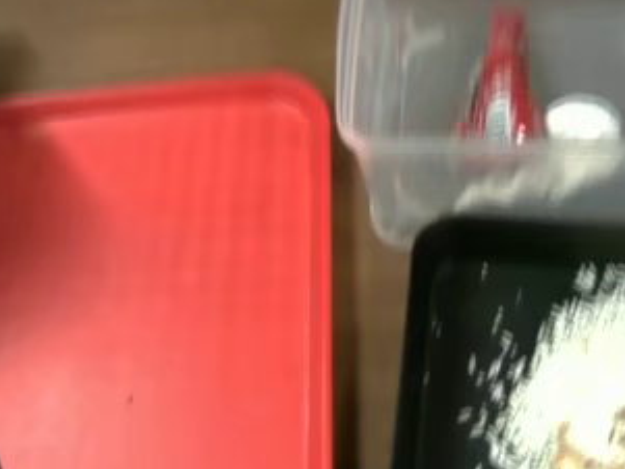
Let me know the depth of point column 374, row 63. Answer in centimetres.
38.8 centimetres
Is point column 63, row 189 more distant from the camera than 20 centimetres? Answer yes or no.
yes
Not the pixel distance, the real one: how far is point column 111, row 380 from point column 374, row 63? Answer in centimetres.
23.8 centimetres
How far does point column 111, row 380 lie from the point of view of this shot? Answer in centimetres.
38.9 centimetres
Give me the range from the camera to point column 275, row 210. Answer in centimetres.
42.4 centimetres
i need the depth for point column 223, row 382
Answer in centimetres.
37.7 centimetres
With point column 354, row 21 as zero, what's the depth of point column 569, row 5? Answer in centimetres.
8.3 centimetres
